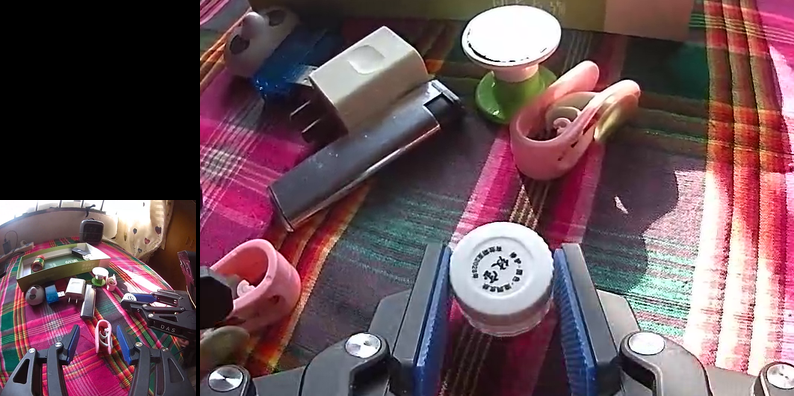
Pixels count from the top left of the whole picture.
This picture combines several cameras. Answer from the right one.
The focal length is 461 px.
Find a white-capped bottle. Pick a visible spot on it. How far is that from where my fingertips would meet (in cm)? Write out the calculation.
Where the fingertips would meet: pixel (501, 267), depth ≈ 12.9 cm
White-capped bottle: pixel (499, 277), depth ≈ 10.9 cm
Ahead = object depth - fingertip depth = 10.9 - 12.9 = -2.0 cm
Right of the fingertips ≈ -0.1 cm
Down from the fingertips ≈ -0.3 cm
Straight-line distance = √(ahead² + right² + down²) = √((-2.0)² + (-0.1)² + (-0.3)²) = 2.0 cm
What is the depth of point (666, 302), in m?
0.119
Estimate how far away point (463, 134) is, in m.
0.169
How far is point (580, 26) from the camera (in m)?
0.198
